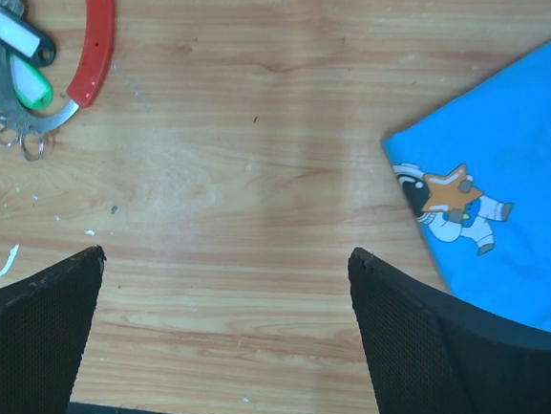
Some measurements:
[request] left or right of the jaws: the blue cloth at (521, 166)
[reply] Right!
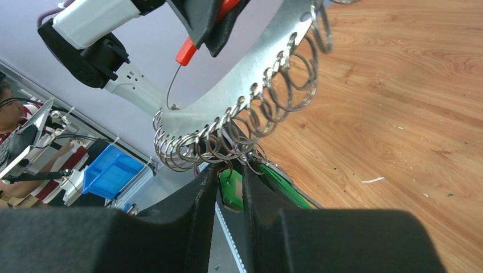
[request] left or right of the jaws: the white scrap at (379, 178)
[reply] Right!
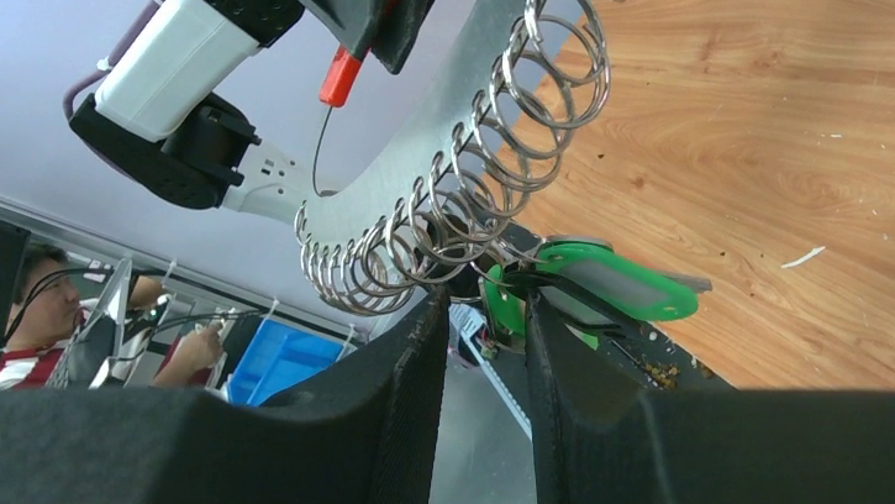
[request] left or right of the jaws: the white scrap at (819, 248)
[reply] Right!
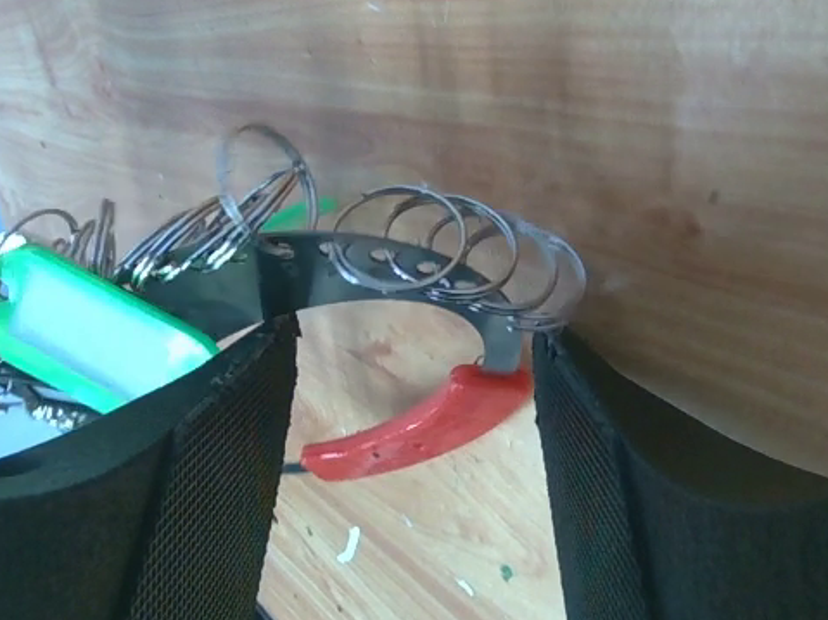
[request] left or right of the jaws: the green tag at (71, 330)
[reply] Left!
